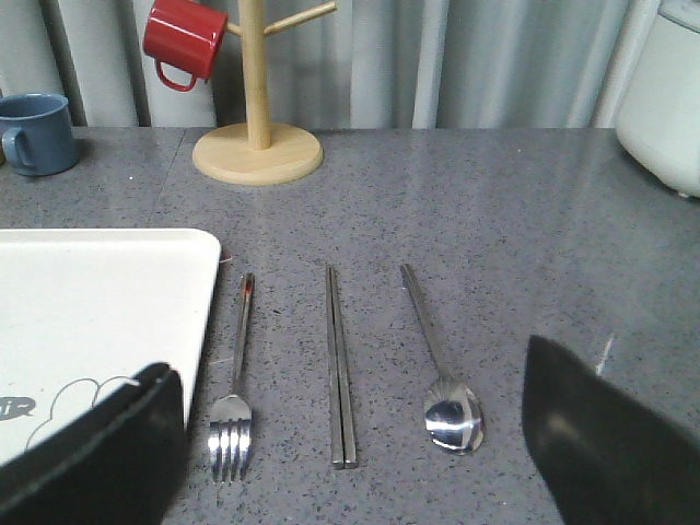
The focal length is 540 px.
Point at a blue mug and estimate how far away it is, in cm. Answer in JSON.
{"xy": [35, 119], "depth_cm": 53.9}
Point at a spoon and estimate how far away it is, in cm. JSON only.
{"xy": [453, 410], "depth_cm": 34.2}
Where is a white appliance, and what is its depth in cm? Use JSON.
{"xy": [657, 126], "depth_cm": 58.0}
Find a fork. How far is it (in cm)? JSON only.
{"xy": [230, 420], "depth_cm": 32.8}
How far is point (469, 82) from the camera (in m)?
0.719
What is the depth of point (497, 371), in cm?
37.7
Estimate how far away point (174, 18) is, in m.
0.524
